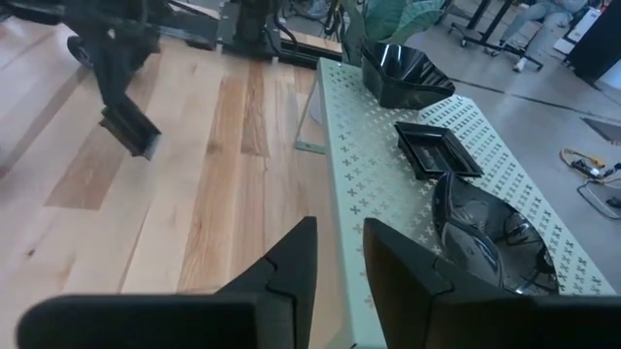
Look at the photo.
Operator: Which half of the frame is the better place to drop a tool that must not touch the part of the small square black plate at (430, 144), right or left?
Robot: Left
Operator: Trimming one side off the image so that the glossy black dish at (408, 85) is cut out, which side goes, the right or left?
Robot: Right
